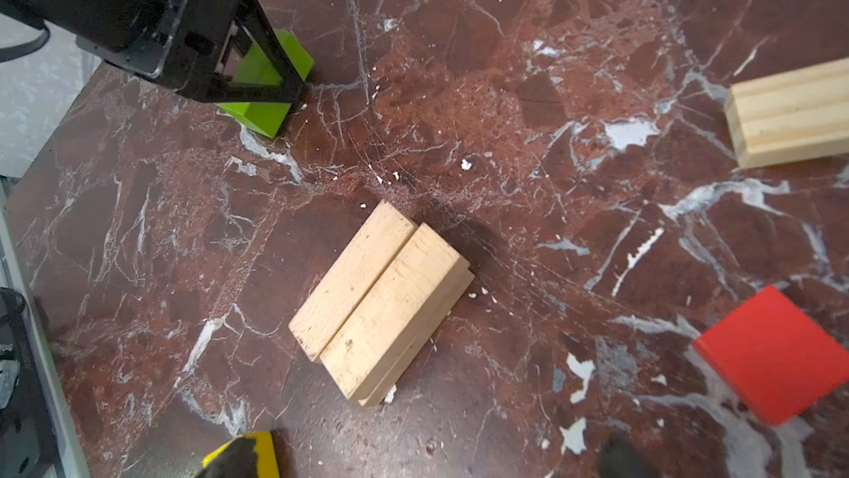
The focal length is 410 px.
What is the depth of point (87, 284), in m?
0.339
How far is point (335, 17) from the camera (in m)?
0.307
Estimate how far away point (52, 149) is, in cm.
45.8
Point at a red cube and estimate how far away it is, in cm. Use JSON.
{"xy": [769, 351], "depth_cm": 13.1}
